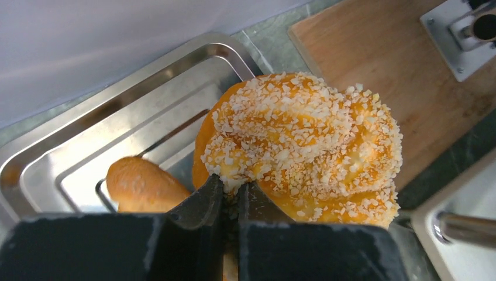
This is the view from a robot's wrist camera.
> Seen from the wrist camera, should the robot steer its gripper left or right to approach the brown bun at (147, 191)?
left
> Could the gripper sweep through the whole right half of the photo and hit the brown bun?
no
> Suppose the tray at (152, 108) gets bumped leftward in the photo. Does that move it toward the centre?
no
